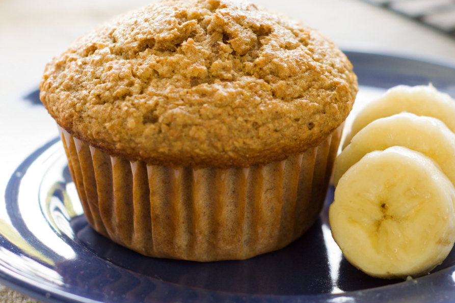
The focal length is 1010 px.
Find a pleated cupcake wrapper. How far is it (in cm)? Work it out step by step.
Location: (200, 202)
Edges: (81, 200), (321, 202)
Span in pixels = sqrt((321 - 81)^2 + (202 - 200)^2) = 240 px
True span: about 5.8 cm
Distance = focal length * true span / span in pixels = 1010 * 5.8 / 240 = 24.4 cm
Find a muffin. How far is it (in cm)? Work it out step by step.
Location: (201, 126)
Edges: (57, 124), (342, 126)
Span in pixels = sqrt((342 - 57)^2 + (126 - 124)^2) = 285 px
True span: about 6.7 cm
Distance = focal length * true span / span in pixels = 1010 * 6.7 / 285 = 23.7 cm
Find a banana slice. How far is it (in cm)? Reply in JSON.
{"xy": [413, 140], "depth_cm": 24.1}
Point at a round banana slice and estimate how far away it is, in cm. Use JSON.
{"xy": [396, 214], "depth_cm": 22.9}
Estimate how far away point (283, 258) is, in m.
0.246
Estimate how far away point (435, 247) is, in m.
0.227
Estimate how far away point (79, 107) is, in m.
0.235
